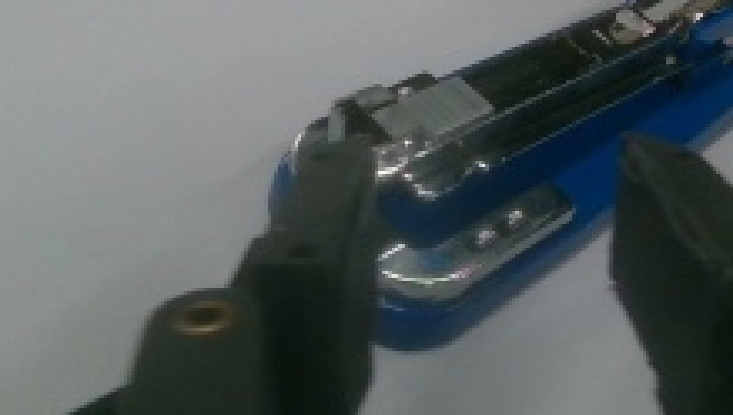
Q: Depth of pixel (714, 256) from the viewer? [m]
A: approx. 0.07 metres
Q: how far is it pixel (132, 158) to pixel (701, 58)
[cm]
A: approx. 15 centimetres
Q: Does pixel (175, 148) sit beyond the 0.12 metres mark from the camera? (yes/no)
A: yes
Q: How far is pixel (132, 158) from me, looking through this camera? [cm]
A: approx. 18 centimetres
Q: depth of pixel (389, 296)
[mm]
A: approx. 147 millimetres
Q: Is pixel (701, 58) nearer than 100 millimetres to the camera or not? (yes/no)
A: no
